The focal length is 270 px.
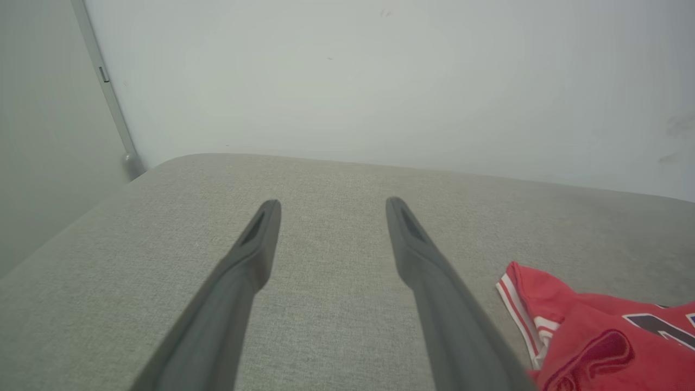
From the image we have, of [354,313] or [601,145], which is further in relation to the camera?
[601,145]

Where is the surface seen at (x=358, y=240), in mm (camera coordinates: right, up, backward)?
(15, -63, -308)

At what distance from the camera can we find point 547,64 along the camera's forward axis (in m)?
0.541

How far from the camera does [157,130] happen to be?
0.717 metres

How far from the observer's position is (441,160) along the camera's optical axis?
2.192 feet

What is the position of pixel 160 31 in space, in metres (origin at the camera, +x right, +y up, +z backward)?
(-0.417, 0.352, -0.583)

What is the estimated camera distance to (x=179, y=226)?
0.318 metres

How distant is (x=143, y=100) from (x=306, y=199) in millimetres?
608

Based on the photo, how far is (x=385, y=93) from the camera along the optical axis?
1.971 ft

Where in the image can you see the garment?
(593, 330)

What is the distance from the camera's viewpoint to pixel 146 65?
62.6 centimetres

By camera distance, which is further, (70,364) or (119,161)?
(119,161)

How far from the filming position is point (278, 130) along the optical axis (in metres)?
0.675

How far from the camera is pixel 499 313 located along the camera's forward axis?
0.238m

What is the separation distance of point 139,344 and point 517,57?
2.409 feet

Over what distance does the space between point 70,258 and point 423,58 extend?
25.43 inches

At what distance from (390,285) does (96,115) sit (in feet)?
2.660

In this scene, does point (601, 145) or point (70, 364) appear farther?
point (601, 145)
